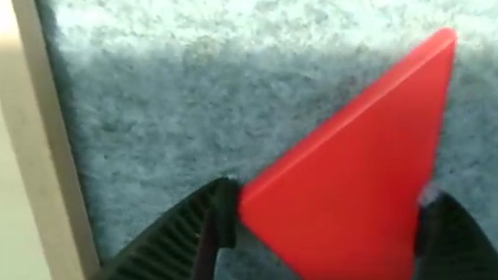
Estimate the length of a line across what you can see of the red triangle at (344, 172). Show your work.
Actual size ≈ 3.6 cm
Edges: (278, 160), (422, 188)
Apparent size = √((422 - 278)² + (188 - 160)²) = 147 px
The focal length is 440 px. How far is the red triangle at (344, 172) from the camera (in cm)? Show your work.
Distance = focal length × actual size / apparent size = 440 × 3.6 / 147 = 10.8 cm
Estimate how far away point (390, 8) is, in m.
0.102
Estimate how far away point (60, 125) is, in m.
0.111
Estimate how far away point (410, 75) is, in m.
0.098
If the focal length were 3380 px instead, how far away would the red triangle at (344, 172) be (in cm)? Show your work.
Distance = focal length × actual size / apparent size = 3380 × 3.6 / 147 = 82.8 cm
